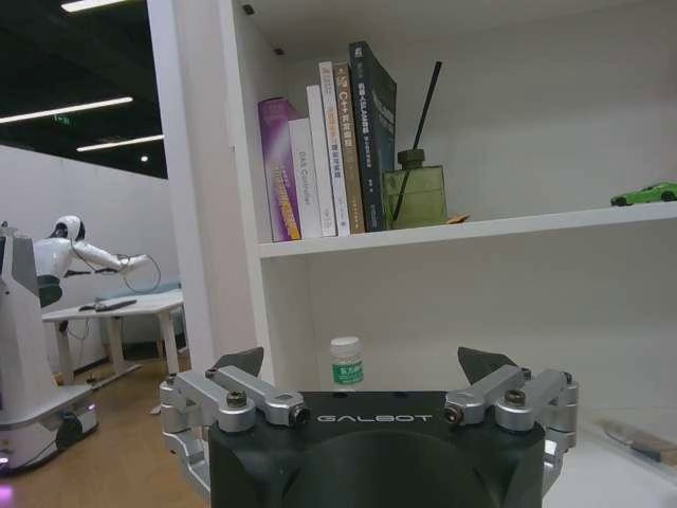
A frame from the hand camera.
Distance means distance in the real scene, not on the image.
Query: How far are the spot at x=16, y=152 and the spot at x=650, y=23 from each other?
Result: 4.434 metres
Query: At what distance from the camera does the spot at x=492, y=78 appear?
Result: 0.705 metres
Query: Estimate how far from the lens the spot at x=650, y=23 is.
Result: 0.660 metres
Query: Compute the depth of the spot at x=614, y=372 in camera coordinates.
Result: 0.707 metres
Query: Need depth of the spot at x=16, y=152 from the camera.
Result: 3.578 metres
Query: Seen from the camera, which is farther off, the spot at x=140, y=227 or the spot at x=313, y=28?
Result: The spot at x=140, y=227
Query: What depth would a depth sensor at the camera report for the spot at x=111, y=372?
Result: 3.841 metres
